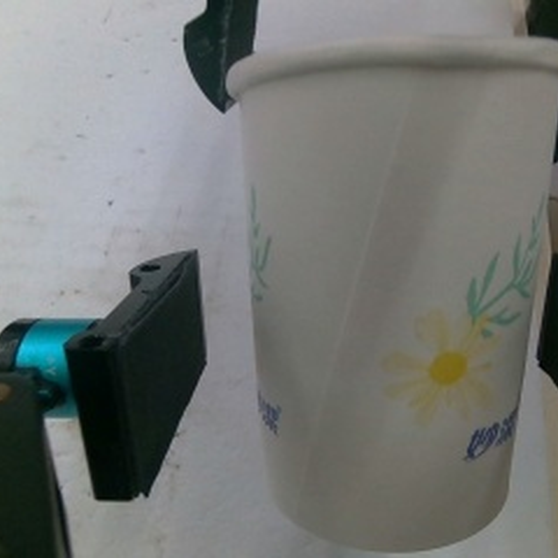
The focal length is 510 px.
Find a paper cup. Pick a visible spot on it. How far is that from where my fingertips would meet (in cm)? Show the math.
Where the fingertips would meet: pixel (374, 306), depth ≈ 11.2 cm
Paper cup: pixel (398, 126), depth ≈ 6.6 cm
Ahead = object depth - fingertip depth = 6.6 - 11.2 = -4.6 cm
Right of the fingertips ≈ -0.1 cm
Down from the fingertips ≈ -2.6 cm
Distance = √(ahead² + right² + down²) = √((-4.6)² + (-0.1)² + (-2.6)²) = 5.3 cm
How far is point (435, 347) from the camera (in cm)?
7.6
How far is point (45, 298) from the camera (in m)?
0.215
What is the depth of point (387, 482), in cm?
8.5
